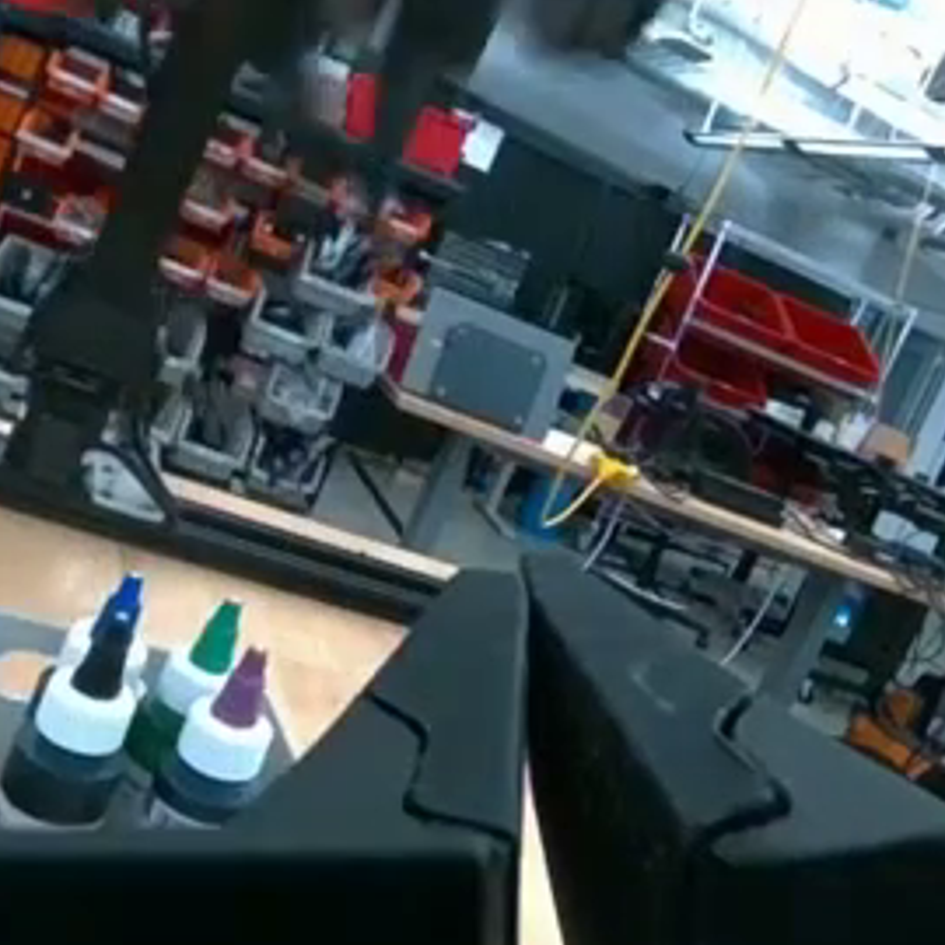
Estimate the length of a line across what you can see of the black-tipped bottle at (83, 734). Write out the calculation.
Real size ~ 2.8 cm
Edge pixels: (36, 711), (120, 753)
Apparent size = sqrt((120 - 36)**2 + (753 - 711)**2) = 94 px
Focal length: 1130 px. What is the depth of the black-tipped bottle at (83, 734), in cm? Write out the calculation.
Depth = focal length * real size / apparent size = 1130 * 2.8 / 94 = 33.7 cm
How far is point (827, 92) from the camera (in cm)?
490.8
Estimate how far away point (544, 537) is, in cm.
390.6
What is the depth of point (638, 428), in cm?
306.7
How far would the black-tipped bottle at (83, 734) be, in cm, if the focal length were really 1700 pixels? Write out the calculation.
Depth = focal length * real size / apparent size = 1700 * 2.8 / 94 = 50.6 cm
